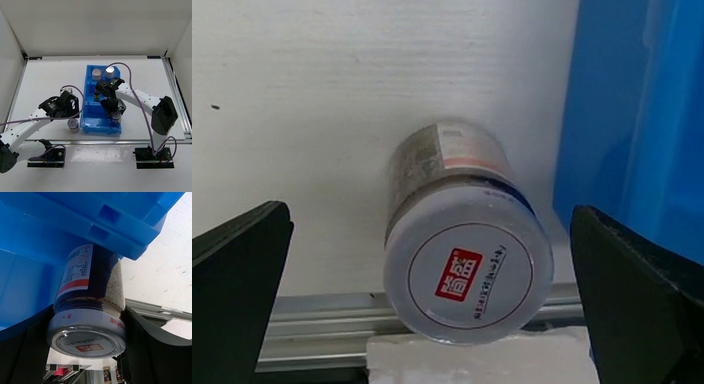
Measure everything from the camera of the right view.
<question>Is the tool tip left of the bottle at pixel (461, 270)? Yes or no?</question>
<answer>Yes.</answer>
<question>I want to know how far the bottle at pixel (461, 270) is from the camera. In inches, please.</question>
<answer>7.0</answer>
